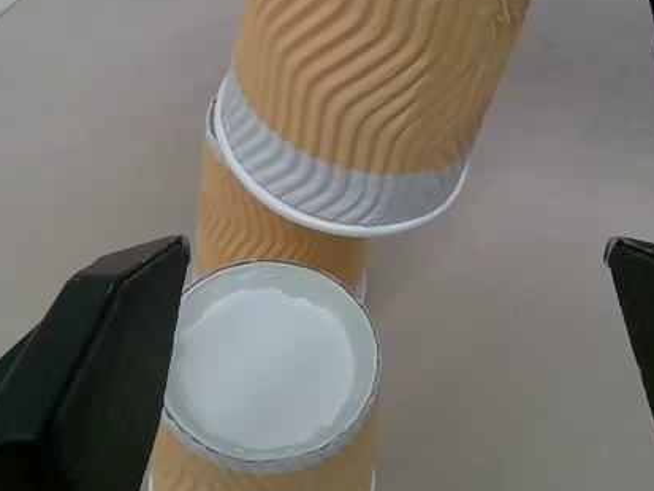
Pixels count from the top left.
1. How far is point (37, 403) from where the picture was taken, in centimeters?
Roughly 6.2cm from the viewpoint.
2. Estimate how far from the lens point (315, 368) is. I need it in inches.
It's roughly 5.7in from the lens.
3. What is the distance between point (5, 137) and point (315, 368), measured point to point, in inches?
Around 9.1in, point to point.
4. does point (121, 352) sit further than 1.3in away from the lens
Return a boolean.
True
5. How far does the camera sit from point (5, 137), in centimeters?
Maybe 29.9cm.
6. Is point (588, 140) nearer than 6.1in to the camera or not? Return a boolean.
False
